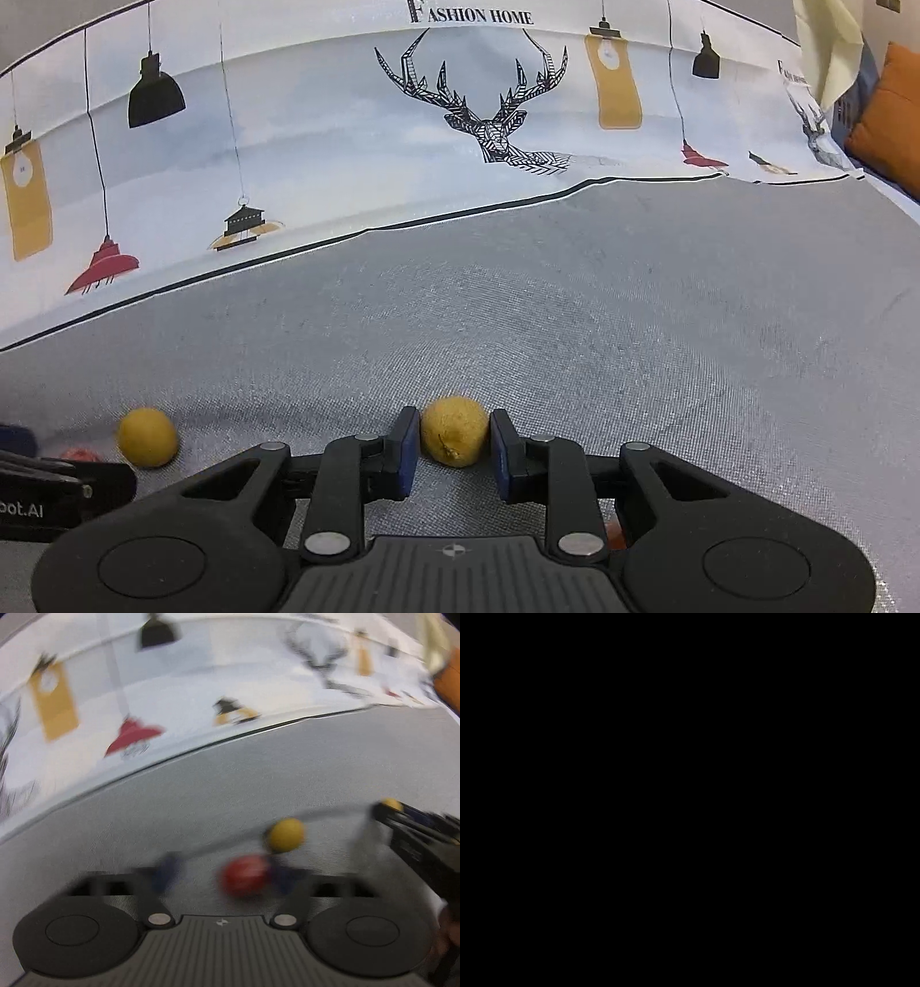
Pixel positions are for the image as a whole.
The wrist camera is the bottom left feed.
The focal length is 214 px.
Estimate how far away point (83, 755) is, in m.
0.230
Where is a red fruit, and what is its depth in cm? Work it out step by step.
Position in the image: (244, 879)
Edge pixels: (239, 856), (250, 895)
Apparent size = √((250 − 239)² + (895 − 856)²) = 41 px
Physical size ≈ 2.7 cm
Depth = focal length × physical size ÷ apparent size = 214 × 2.7 ÷ 41 = 14.1 cm
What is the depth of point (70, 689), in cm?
20.1
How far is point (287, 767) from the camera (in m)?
0.207
